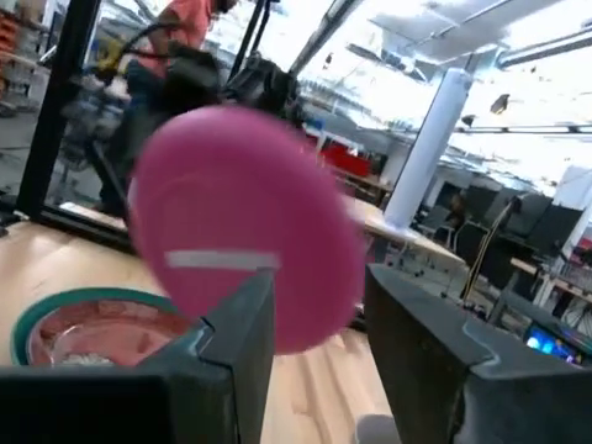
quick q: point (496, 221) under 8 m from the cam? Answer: Yes.
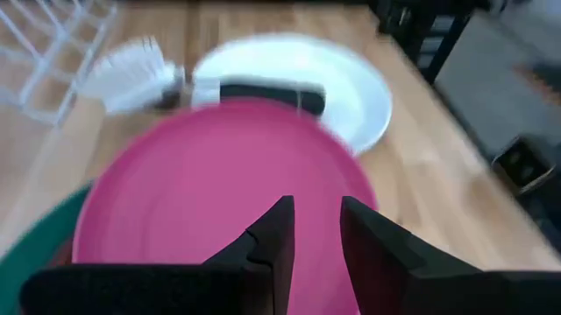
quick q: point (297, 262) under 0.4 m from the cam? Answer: Yes.
